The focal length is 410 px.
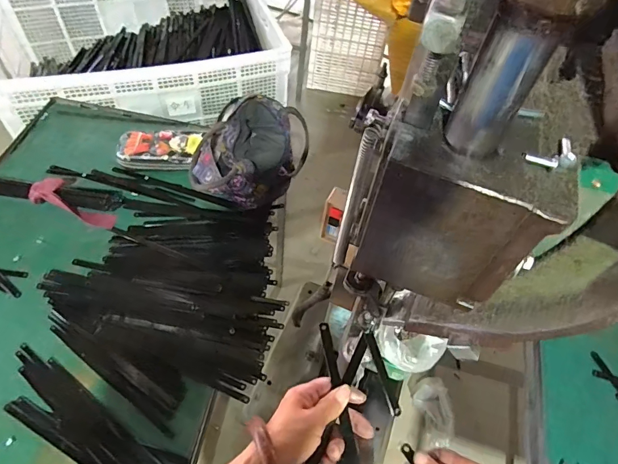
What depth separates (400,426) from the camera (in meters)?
1.423

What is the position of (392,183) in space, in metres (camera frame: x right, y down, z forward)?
(0.047, -0.027, 0.229)

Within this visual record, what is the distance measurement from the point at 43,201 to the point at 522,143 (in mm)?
957

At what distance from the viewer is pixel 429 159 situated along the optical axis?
0.222 metres

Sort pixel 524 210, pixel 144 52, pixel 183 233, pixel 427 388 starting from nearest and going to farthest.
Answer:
pixel 524 210, pixel 183 233, pixel 427 388, pixel 144 52

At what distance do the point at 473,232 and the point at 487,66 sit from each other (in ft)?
0.291

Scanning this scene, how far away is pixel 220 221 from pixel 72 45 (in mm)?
1609

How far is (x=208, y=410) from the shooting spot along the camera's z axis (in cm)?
68.8

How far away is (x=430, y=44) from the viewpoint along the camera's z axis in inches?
6.83

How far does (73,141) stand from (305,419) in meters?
0.980

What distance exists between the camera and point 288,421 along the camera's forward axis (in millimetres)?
391

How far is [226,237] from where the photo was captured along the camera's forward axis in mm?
898

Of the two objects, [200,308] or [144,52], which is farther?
[144,52]

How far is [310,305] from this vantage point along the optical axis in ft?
4.529

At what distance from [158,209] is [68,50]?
5.050ft

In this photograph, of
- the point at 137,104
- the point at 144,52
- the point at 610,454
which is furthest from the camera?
the point at 144,52

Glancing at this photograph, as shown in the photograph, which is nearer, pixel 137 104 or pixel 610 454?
pixel 610 454

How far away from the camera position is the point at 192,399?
69.1cm

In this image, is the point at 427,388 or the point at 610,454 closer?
the point at 610,454

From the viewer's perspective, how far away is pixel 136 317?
760 mm

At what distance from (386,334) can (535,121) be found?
1.324 ft

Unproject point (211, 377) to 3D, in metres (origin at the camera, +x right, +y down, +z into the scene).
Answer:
(-0.166, 0.251, 0.705)

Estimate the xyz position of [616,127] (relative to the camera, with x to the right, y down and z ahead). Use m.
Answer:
(0.186, -0.063, 0.241)
